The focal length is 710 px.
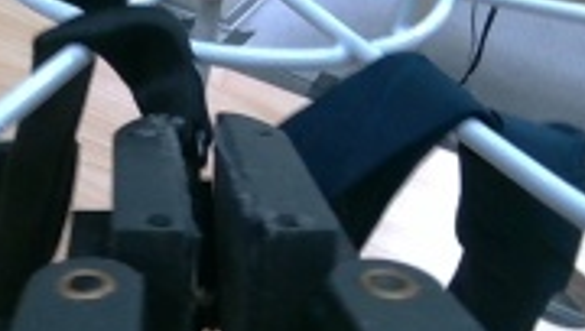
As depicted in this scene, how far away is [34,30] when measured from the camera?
0.46 metres

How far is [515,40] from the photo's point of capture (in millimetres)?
2059

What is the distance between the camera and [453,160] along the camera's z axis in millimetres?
460

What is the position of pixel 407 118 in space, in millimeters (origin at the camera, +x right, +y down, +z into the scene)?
(15, -7, 105)

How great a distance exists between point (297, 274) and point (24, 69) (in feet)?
1.30

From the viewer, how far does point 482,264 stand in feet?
0.37

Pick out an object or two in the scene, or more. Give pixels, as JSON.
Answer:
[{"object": "black fabric band", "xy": [141, 50]}]

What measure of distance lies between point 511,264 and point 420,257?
0.28 meters

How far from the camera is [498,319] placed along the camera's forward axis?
0.11 meters

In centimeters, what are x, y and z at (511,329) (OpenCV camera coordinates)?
(2.9, 2.3, 10.7)

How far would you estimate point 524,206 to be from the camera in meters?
0.11

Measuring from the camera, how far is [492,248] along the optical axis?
115mm

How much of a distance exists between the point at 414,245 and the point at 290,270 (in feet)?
1.06

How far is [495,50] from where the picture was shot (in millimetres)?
2007
